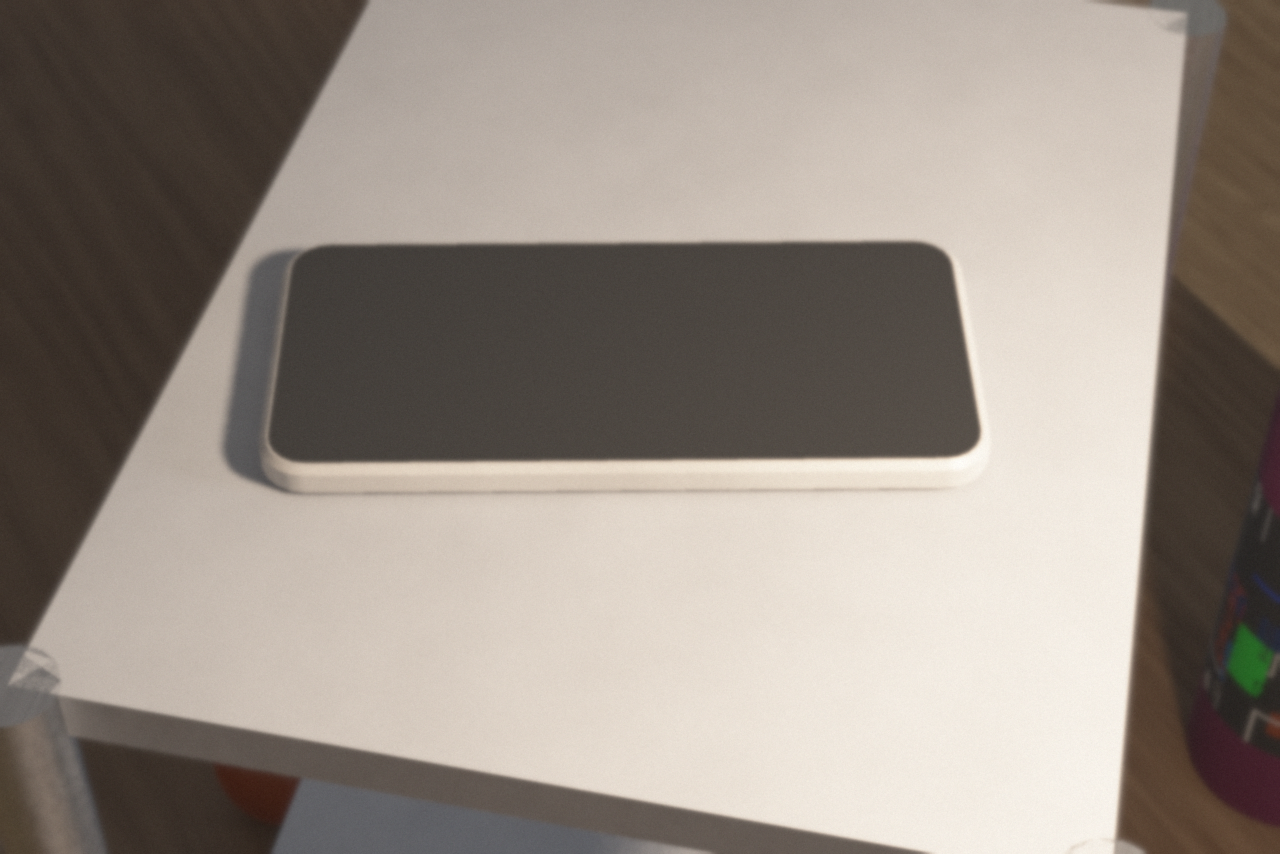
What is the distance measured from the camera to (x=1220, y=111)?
252.9 cm

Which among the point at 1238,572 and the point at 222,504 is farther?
the point at 1238,572

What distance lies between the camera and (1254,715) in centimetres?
86.1

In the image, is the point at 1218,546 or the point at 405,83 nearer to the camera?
the point at 405,83

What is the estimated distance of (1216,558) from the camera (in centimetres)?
99.2

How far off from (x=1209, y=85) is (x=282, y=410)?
0.273 metres

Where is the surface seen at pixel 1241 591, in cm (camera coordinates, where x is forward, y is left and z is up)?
(84.1, -21.7, -5.9)

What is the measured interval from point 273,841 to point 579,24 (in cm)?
40.4

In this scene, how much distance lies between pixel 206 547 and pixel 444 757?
0.241ft

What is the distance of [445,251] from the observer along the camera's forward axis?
1.722 feet

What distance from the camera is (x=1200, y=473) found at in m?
1.028

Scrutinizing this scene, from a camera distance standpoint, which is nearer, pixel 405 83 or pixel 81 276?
pixel 405 83

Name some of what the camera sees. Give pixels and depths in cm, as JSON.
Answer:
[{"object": "phone", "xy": [623, 367], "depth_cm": 49.8}]

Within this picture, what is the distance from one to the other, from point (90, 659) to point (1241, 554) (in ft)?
1.653

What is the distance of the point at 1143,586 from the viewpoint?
3.215ft

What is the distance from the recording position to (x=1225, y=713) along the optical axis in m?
0.875

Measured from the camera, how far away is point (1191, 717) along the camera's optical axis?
3.000ft

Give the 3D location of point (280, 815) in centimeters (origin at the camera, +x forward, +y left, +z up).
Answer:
(86.3, 13.3, -14.4)
